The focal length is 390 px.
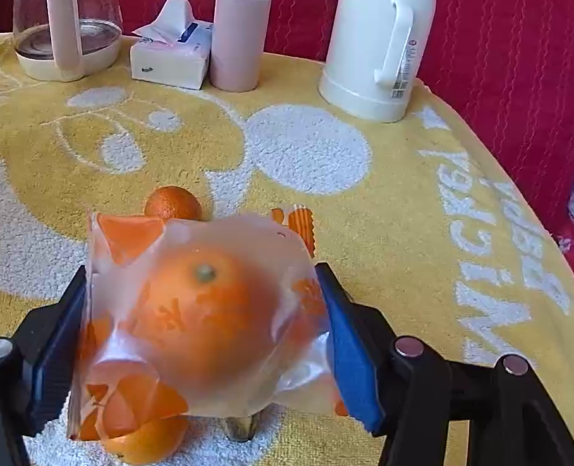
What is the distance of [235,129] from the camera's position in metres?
0.370

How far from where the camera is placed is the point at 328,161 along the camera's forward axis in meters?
0.369

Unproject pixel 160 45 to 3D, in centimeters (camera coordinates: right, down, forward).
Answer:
(-14.2, -21.9, 39.7)

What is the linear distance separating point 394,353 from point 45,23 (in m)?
0.482

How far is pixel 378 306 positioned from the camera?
10.34 inches

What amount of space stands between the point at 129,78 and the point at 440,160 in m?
0.388

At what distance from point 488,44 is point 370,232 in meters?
0.781

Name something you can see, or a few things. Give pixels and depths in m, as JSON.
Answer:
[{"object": "loose tangerine", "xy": [173, 203], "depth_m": 0.247}, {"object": "tissue pack", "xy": [173, 53], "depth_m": 0.399}, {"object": "pink flask", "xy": [243, 25], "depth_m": 0.388}, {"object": "white thermos", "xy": [385, 19], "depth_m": 0.376}, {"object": "bagged orange", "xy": [201, 322], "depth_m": 0.091}, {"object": "tabletop", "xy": [429, 259], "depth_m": 0.306}]

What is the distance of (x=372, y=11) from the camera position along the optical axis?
1.242ft

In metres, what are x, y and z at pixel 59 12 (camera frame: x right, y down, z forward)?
(-0.222, -0.219, 0.292)

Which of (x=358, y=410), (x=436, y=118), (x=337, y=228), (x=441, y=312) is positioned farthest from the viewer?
(x=436, y=118)

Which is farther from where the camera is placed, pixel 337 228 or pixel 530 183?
pixel 530 183

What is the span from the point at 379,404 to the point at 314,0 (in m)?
0.854

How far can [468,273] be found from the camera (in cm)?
30.2

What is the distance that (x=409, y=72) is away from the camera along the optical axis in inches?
17.05

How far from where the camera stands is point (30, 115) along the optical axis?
315 millimetres

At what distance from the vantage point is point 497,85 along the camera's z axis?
2.728 feet

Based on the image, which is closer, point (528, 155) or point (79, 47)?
point (79, 47)
